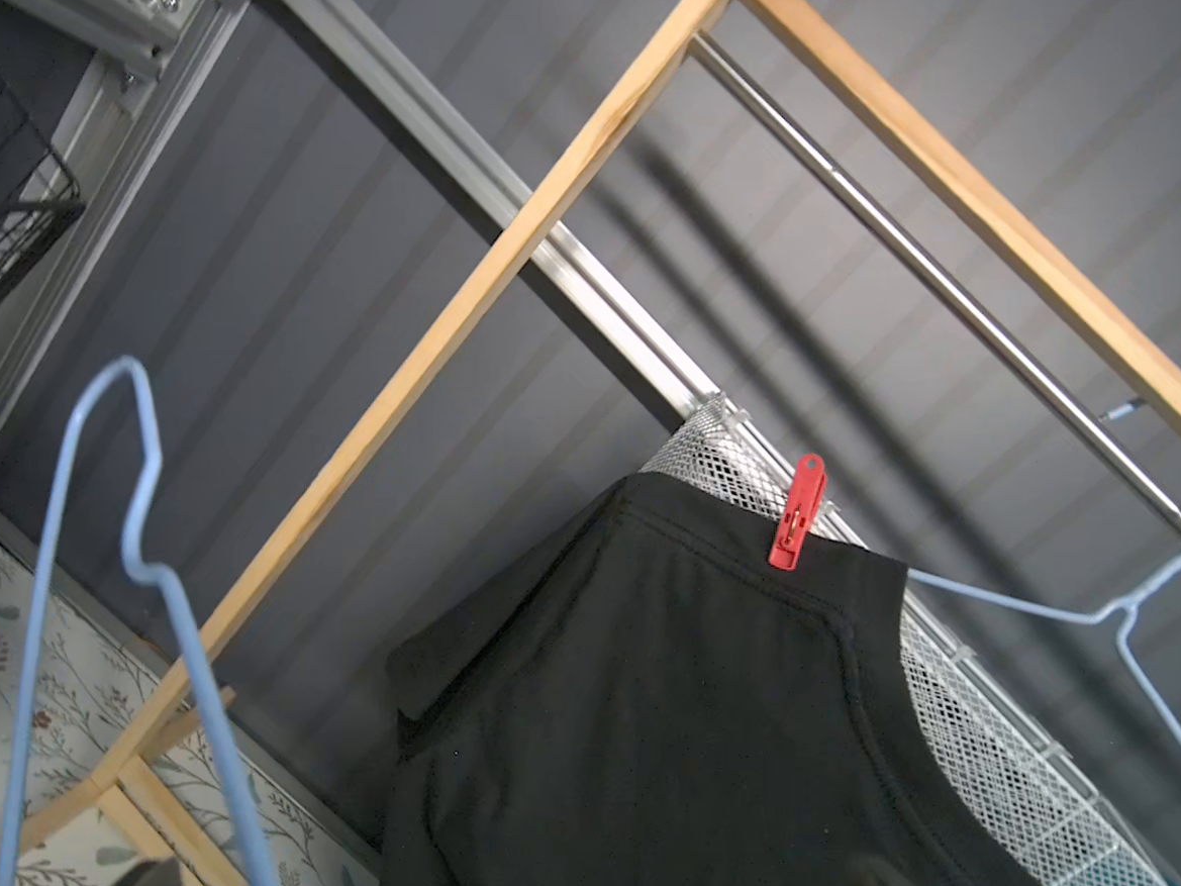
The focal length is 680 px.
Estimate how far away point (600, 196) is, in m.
0.463
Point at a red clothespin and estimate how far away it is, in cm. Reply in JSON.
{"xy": [797, 516], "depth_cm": 33.8}
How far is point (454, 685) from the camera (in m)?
0.411
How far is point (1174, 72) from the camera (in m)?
0.397
